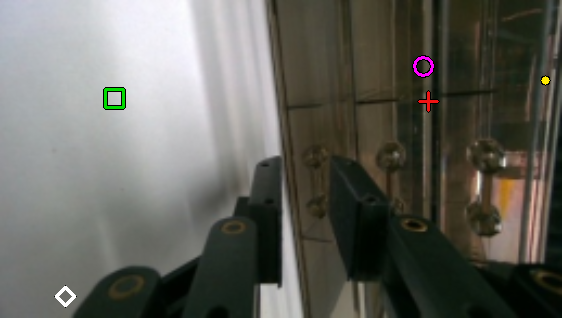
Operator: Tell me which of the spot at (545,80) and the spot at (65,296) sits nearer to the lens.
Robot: The spot at (65,296).
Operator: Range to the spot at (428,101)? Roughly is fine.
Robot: The depth is 11 cm.
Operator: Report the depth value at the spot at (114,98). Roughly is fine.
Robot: About 7 cm from the camera.
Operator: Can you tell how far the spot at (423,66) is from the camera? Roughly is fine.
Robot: Around 11 cm.
